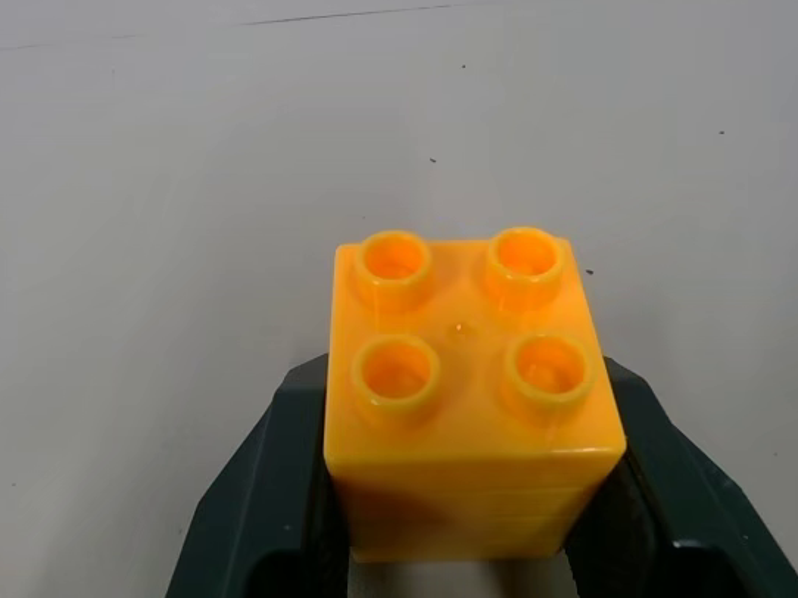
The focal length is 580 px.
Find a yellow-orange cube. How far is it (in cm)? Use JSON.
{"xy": [474, 433], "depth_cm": 6.3}
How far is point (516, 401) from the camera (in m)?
0.063
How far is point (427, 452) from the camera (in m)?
0.062
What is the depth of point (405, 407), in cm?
6.1
